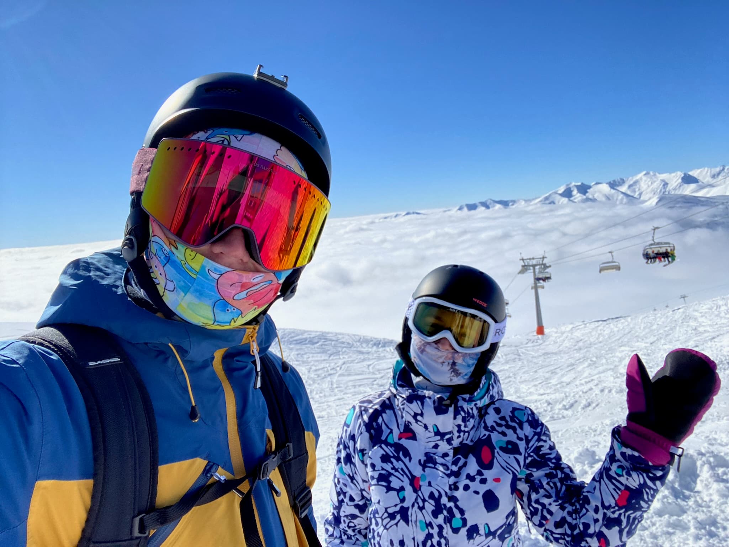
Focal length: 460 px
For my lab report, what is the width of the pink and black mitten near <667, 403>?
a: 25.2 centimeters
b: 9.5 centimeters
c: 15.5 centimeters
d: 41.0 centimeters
c
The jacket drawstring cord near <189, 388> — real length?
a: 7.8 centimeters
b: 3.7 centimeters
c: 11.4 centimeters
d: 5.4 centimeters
c
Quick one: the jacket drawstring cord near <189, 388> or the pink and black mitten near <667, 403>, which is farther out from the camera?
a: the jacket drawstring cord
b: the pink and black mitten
b
